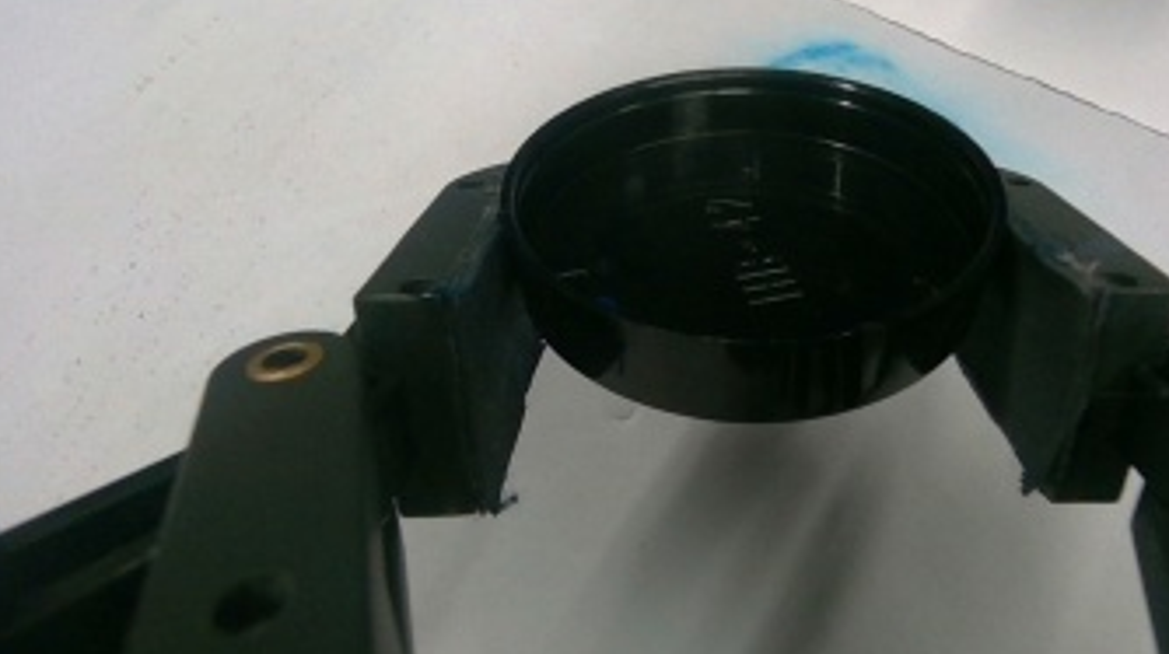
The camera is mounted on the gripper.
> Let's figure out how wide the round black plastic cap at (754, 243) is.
4.9 centimetres
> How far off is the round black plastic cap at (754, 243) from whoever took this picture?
9.0 centimetres
